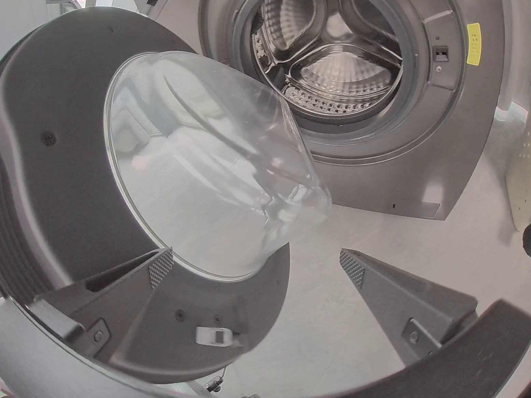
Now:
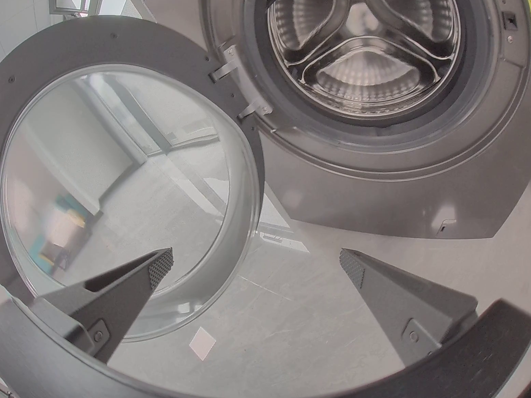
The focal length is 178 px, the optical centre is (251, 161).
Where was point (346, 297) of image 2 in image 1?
[314, 254]
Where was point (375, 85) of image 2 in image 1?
[350, 82]
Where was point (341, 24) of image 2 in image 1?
[321, 31]
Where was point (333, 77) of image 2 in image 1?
[315, 74]
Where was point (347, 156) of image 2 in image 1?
[311, 145]
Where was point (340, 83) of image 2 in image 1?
[321, 79]
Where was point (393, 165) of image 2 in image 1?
[345, 154]
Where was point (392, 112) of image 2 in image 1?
[348, 114]
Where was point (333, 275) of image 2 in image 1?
[306, 237]
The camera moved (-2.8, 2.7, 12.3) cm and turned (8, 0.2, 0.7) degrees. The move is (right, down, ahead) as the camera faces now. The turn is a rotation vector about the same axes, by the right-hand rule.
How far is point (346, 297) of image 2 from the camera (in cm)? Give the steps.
In image 1: (314, 254)
Lens distortion: too large to triangulate
Depth by eye ≈ 33.7 cm
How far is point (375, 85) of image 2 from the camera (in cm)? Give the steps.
In image 1: (350, 82)
Lens distortion: too large to triangulate
Depth by eye ≈ 38.9 cm
